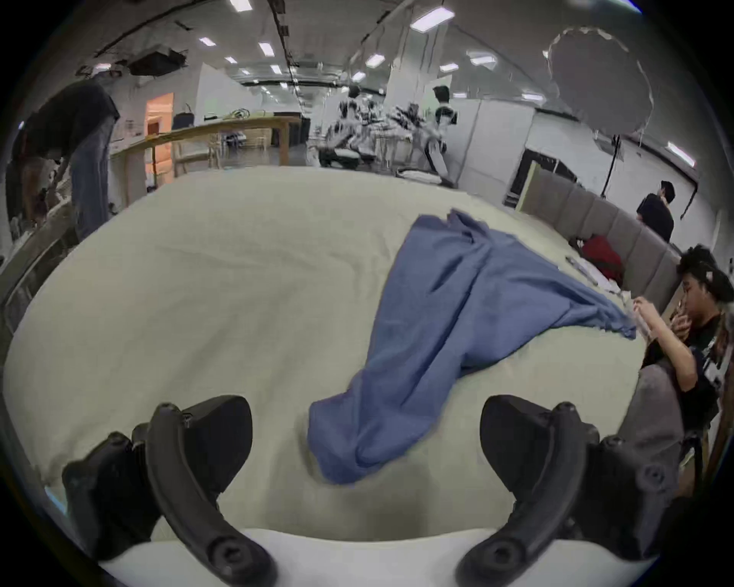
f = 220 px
Estimate how far from the lens the spot at 278,454 is.
About 3.8 inches.
The spot at 363,292 and the spot at 536,244: which is further from the camera?
The spot at 536,244.
Is the gap between the camera and the spot at 389,234 smaller than 8.3 inches? (Y/N)
N.
